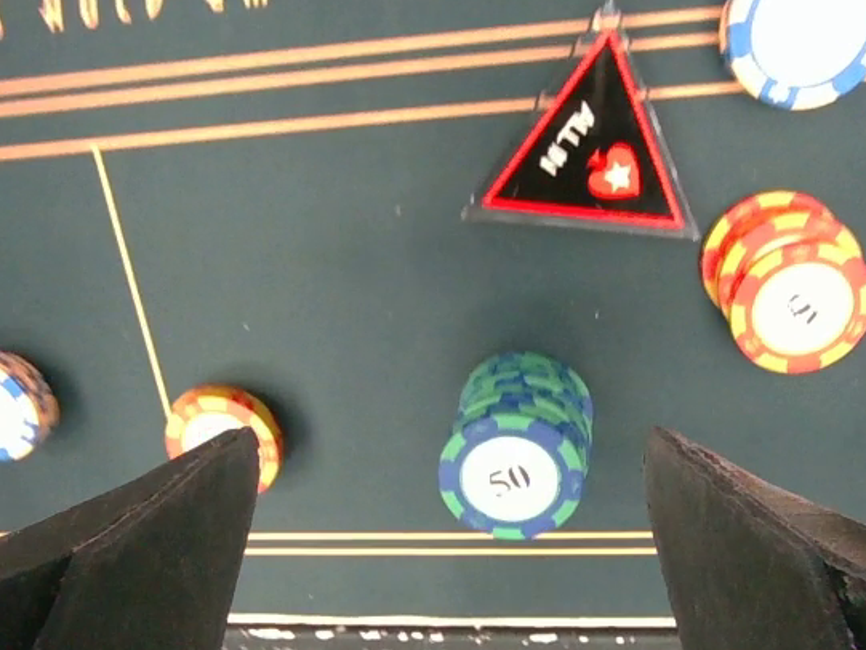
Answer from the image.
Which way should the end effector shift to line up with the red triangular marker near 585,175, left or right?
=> right
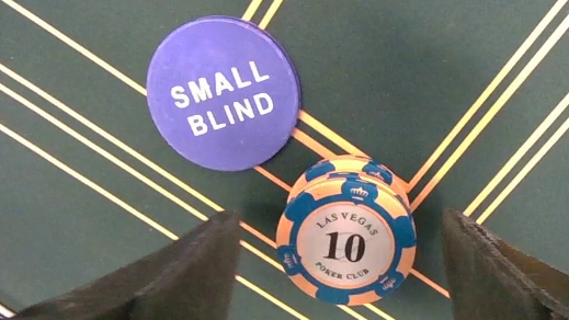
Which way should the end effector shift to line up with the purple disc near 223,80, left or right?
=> left
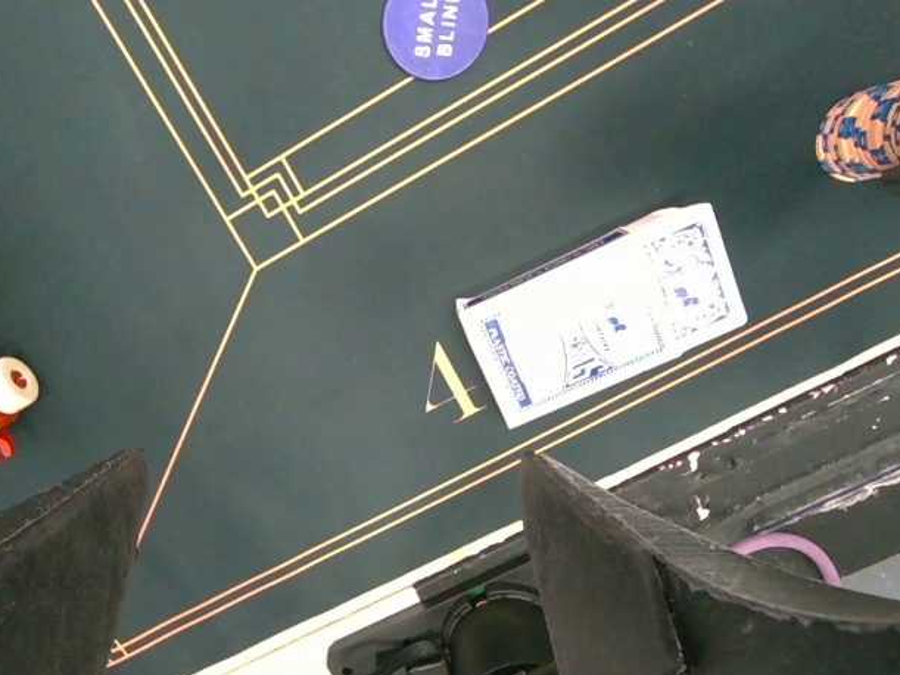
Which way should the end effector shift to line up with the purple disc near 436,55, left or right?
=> right
